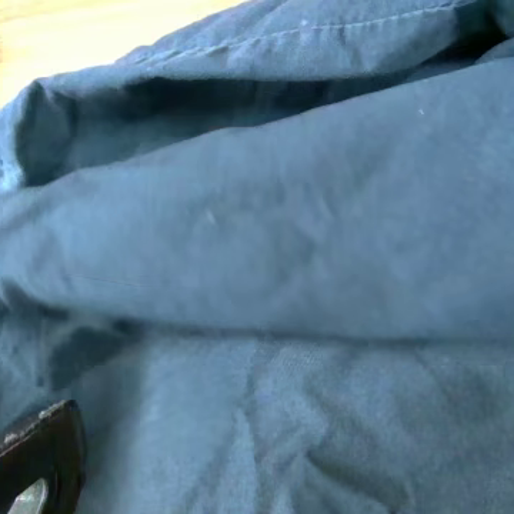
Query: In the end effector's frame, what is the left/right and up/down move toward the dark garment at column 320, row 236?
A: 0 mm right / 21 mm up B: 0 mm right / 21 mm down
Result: A
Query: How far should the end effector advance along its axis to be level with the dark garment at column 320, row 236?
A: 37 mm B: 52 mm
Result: B
